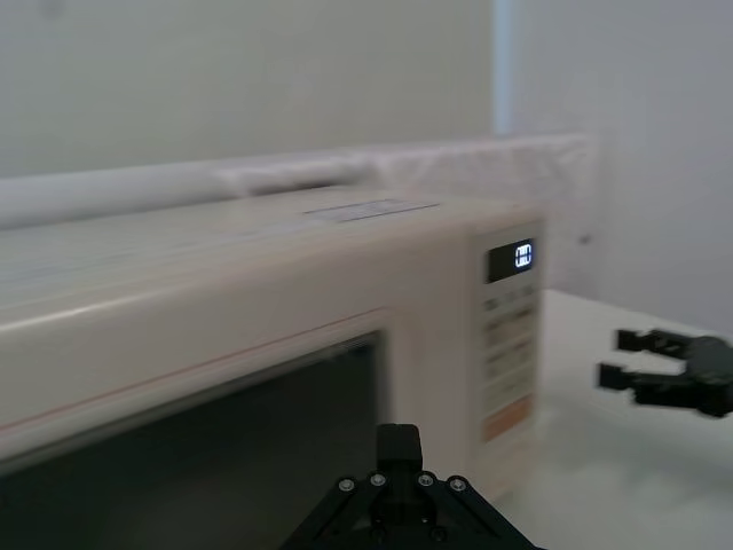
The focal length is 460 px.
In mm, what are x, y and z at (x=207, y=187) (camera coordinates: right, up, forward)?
(-171, 92, 476)

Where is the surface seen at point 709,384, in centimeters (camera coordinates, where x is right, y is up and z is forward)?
(21.3, -6.9, 28.3)

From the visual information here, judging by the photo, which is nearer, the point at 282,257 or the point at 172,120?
the point at 282,257

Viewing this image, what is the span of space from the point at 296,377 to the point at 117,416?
0.275 ft

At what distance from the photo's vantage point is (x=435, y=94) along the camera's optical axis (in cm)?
81.4

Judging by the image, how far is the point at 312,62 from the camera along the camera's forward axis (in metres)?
0.652

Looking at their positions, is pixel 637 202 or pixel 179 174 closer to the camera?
pixel 179 174

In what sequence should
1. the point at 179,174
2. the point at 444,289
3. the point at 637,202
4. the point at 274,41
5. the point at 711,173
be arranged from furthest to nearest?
the point at 637,202 > the point at 711,173 > the point at 274,41 > the point at 179,174 > the point at 444,289

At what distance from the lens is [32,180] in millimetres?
400

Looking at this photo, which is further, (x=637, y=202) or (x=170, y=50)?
(x=637, y=202)

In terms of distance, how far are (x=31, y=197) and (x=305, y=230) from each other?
0.931 ft

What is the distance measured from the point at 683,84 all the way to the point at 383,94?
0.490m

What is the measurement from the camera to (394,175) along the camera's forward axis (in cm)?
60.6

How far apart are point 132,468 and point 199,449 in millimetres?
30

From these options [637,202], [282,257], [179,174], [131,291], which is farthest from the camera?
[637,202]

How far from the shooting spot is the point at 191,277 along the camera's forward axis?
0.653ft

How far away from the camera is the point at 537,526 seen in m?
0.362

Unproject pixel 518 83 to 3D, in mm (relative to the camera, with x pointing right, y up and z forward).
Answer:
(304, 397, 932)

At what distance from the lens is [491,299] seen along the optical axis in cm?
31.4

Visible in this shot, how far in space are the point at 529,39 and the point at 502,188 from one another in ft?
1.214

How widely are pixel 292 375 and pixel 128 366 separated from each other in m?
0.079

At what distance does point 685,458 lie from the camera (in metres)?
0.421

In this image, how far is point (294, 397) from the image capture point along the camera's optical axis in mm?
243
